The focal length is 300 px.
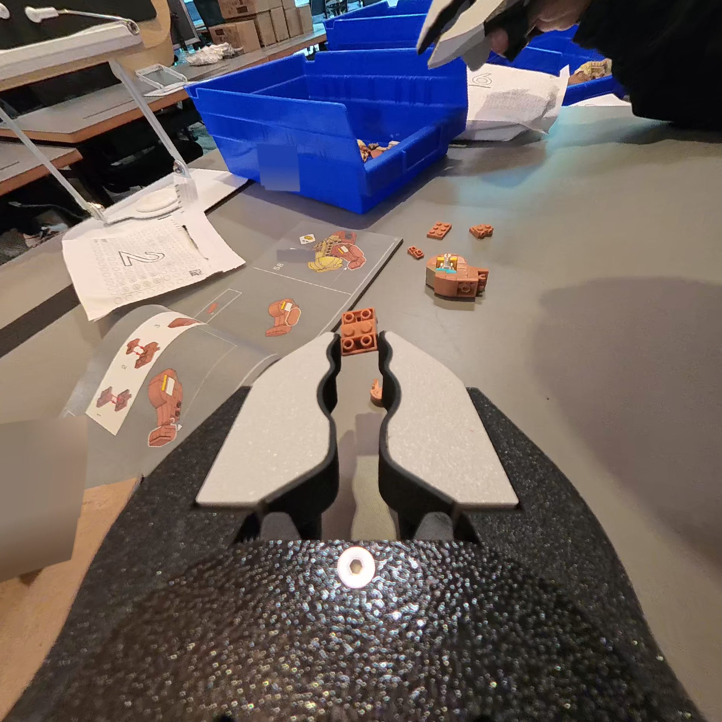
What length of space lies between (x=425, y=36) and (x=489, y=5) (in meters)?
0.060

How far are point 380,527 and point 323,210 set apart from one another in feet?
1.139

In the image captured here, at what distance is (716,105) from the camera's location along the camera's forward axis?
32.9cm

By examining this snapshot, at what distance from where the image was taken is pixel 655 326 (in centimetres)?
20.6

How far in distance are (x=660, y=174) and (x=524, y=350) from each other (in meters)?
0.301

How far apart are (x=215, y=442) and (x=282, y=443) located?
1.7cm

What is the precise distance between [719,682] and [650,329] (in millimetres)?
180

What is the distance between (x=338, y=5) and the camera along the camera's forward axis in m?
4.459

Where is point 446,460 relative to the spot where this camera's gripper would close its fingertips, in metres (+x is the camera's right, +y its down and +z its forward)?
(0.021, 0.034, -0.072)

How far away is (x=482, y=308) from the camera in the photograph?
236 millimetres

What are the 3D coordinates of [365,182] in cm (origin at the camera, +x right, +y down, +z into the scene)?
(0.5, -17.8, 30.2)

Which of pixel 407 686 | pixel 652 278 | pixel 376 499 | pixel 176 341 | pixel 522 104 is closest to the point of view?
pixel 407 686

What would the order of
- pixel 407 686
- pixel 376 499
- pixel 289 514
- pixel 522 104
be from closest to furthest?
pixel 407 686 → pixel 289 514 → pixel 376 499 → pixel 522 104

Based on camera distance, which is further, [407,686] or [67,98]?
[67,98]

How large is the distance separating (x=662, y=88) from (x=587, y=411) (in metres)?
0.418

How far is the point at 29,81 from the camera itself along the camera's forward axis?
0.321 m

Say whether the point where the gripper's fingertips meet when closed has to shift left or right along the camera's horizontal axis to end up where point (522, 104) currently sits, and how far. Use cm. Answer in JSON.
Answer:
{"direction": "right", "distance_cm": 21.5}

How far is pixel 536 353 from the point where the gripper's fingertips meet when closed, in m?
0.134

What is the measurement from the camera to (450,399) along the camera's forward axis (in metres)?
0.089

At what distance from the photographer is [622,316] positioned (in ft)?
0.704

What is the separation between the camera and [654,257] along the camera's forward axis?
24.7cm

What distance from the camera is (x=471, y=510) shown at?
6.2cm

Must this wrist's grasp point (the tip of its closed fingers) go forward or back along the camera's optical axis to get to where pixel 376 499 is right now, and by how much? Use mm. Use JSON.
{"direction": "forward", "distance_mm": 19}

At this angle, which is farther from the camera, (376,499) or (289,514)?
(376,499)

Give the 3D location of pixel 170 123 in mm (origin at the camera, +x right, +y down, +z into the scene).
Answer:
(-973, -1216, 1551)

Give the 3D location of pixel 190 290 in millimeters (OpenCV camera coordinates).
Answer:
(-167, -69, 296)
